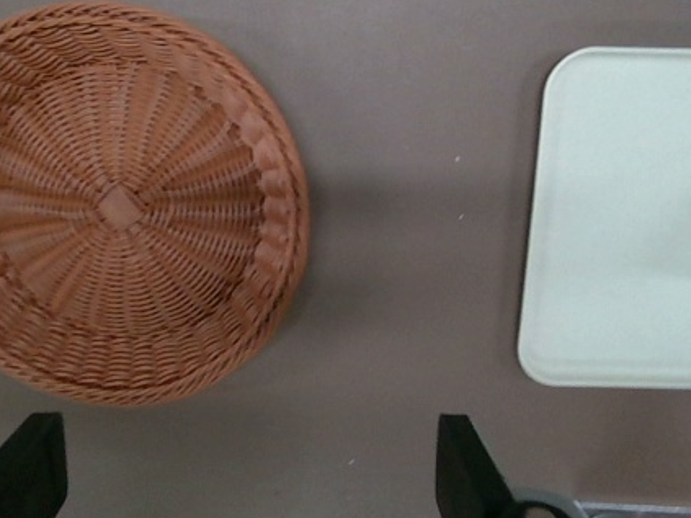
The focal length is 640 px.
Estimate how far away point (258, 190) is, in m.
0.48
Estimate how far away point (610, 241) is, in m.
0.49
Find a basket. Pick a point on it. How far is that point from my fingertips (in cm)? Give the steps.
Where the fingertips would meet: pixel (256, 424), depth ≈ 16.3 cm
Basket: pixel (105, 200), depth ≈ 48.9 cm
Forward = object depth - fingertip depth = 48.9 - 16.3 = 32.6 cm
Right of the fingertips ≈ -14.1 cm
Down from the fingertips ≈ -6.8 cm
Total distance = √(forward² + right² + down²) = √(32.6² + (-14.1)² + (-6.8)²) = 36.2 cm
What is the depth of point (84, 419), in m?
0.55
